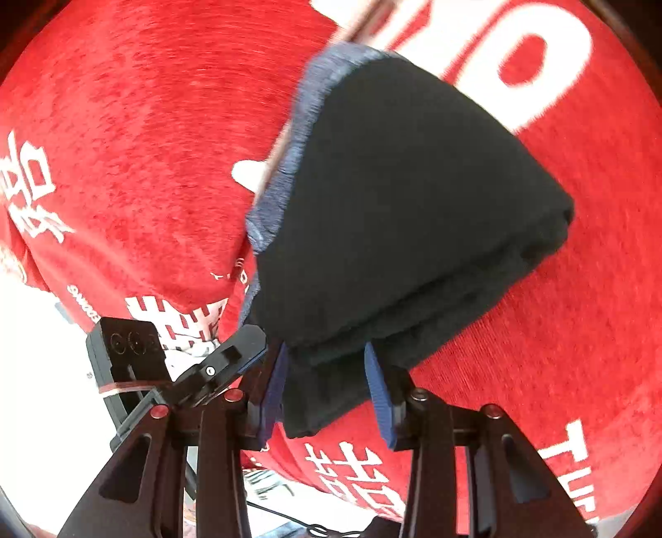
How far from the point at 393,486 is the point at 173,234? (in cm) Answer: About 41.7 cm.
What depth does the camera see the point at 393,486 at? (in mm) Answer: I'd say 183 mm.
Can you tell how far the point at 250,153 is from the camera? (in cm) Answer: About 23.0 cm.
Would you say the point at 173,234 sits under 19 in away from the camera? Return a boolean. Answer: true
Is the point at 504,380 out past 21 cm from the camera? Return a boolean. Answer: false
